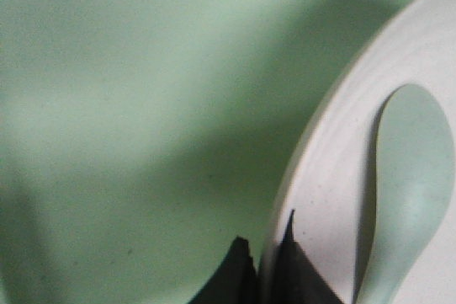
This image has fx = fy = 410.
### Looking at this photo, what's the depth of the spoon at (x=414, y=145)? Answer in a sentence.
The spoon at (x=414, y=145) sits 16.6 cm from the camera.

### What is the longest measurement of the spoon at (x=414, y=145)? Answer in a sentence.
The estimated length of the spoon at (x=414, y=145) is 8.3 cm.

